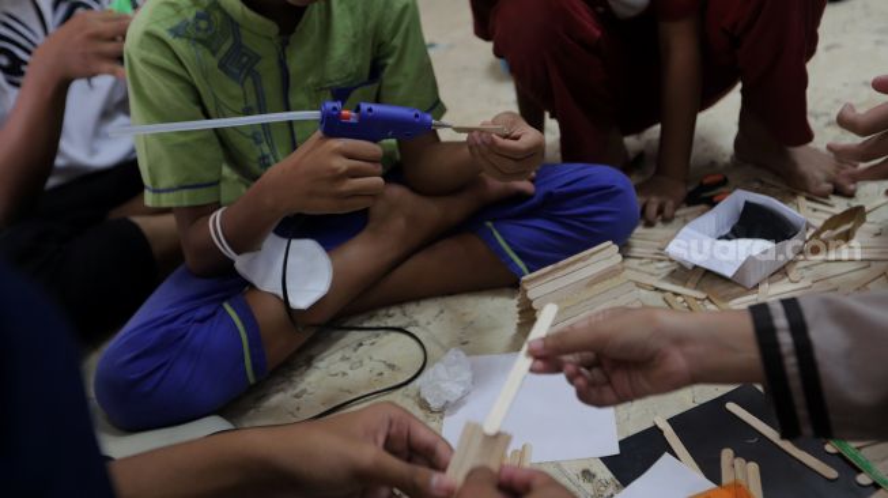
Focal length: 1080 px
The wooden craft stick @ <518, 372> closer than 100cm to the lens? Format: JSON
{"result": true}
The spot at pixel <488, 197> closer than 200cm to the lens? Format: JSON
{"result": true}
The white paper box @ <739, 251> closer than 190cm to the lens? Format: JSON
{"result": true}
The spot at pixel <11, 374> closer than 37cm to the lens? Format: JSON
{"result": false}
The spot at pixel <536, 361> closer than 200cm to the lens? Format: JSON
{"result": true}
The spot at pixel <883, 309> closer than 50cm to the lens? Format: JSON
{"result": false}
